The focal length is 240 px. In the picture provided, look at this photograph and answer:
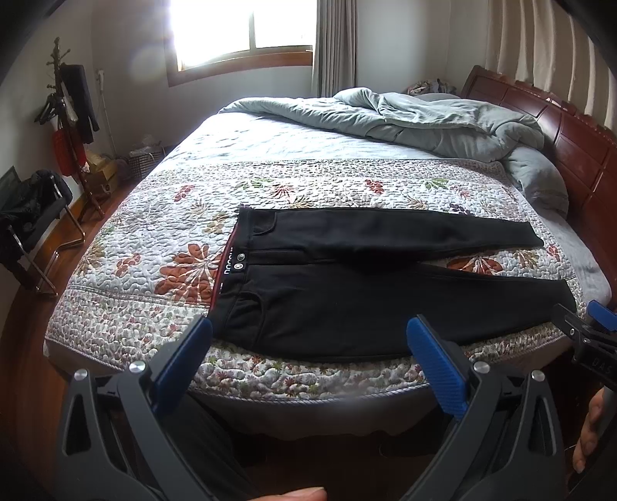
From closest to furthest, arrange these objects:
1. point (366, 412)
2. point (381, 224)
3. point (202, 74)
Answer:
1. point (366, 412)
2. point (381, 224)
3. point (202, 74)

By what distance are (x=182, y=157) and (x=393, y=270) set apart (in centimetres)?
102.8

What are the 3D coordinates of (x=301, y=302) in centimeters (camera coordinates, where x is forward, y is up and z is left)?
(38.6, -8.1, 1.5)

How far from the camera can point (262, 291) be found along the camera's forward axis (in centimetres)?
40.0

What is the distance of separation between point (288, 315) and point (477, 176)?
935mm

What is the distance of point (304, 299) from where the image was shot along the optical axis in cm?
39.0

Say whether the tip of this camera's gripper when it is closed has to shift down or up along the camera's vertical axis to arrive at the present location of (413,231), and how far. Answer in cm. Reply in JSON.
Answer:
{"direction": "up", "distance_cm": 8.7}

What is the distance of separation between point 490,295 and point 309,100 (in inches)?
58.66

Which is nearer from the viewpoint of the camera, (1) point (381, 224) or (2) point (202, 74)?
(1) point (381, 224)

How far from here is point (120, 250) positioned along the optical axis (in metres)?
0.483

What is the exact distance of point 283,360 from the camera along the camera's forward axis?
1.083 feet

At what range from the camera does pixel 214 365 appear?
315 millimetres

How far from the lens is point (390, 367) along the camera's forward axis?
322 mm

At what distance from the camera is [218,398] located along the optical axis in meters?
0.290

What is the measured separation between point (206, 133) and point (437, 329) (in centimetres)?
140.9

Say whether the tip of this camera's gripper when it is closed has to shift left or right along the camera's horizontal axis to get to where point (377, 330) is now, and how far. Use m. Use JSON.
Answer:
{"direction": "right", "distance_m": 0.109}

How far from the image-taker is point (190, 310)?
1.265 ft

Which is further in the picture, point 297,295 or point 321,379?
point 297,295

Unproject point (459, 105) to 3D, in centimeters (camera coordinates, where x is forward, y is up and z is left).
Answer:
(88.6, 78.7, -79.1)

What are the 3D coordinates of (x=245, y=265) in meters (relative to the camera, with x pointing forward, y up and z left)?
(0.448, -0.024, 0.127)

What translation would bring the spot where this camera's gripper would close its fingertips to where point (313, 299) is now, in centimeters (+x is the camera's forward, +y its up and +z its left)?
(26.2, -4.3, -0.6)

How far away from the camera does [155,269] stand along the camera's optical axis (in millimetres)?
438

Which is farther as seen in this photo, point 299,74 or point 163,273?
point 299,74

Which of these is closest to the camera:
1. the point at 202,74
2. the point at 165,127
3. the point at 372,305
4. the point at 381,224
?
the point at 372,305

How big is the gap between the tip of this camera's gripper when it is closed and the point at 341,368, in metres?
0.243

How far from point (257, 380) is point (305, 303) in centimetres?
14.9

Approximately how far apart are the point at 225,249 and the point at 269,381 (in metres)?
0.291
